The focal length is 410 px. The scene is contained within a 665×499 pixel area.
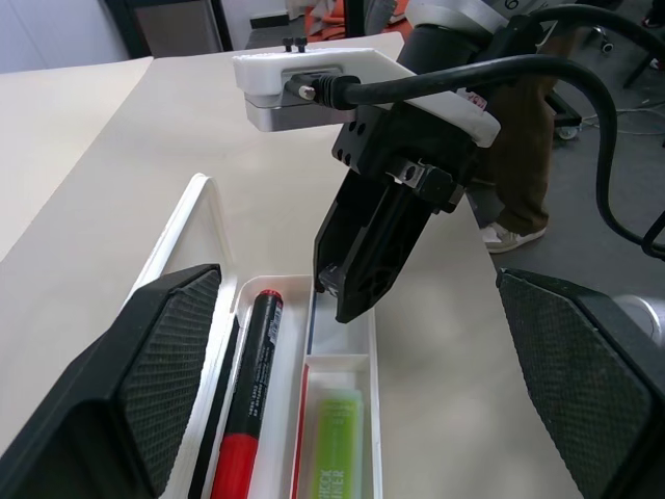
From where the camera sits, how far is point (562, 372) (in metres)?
0.073

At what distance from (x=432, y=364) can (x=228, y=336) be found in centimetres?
12.6

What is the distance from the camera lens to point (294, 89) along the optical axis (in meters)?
0.149

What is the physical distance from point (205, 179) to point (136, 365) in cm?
16.9

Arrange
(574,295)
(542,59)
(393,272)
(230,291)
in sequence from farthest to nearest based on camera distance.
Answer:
1. (230,291)
2. (393,272)
3. (542,59)
4. (574,295)

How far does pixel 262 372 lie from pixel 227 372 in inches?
0.91

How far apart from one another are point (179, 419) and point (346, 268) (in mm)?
135

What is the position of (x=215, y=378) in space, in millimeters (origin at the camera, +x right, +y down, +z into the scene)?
(-67, 74, 236)

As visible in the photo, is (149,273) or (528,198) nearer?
(149,273)

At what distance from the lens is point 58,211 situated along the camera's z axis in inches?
15.85

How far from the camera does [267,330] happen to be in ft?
0.824

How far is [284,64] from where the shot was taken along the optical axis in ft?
0.480

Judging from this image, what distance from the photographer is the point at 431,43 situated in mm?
184

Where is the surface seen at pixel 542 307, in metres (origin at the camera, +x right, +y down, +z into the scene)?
(0.042, 0.011, 0.081)

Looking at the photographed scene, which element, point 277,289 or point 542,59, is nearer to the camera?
point 542,59

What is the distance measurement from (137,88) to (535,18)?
60.4cm

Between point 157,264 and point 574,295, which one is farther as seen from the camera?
point 157,264

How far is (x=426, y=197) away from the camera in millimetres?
176

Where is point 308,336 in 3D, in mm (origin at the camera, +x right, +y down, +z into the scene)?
(-14, 52, 248)

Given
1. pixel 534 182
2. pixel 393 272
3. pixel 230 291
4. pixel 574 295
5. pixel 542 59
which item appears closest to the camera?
pixel 574 295

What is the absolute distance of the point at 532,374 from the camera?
85mm

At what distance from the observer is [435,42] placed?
0.602ft

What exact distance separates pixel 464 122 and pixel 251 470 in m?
0.194
